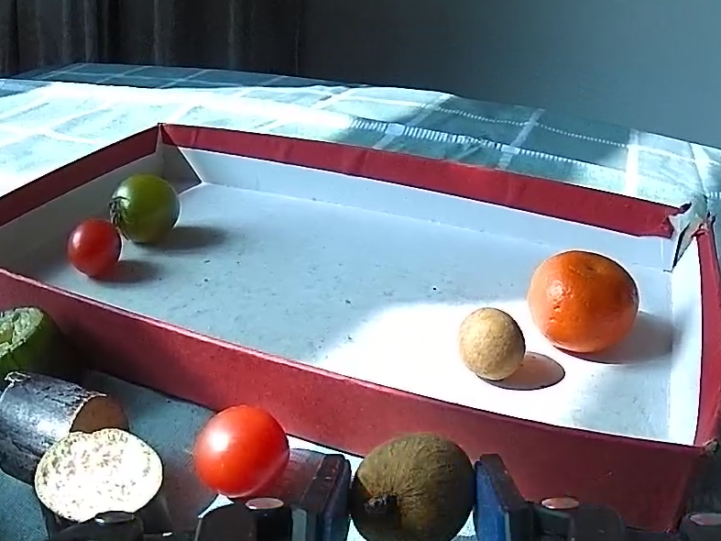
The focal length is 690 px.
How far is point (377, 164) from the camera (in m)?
0.367
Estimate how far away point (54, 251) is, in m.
0.309
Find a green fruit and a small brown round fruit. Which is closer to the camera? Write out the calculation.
Green fruit: pixel (145, 203), depth ~ 31.1 cm
Small brown round fruit: pixel (491, 339), depth ~ 24.1 cm
Depths: 24.1 < 31.1
Answer: small brown round fruit
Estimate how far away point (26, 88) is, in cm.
60.9
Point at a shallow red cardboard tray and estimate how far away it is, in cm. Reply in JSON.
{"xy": [644, 476], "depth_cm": 17.8}
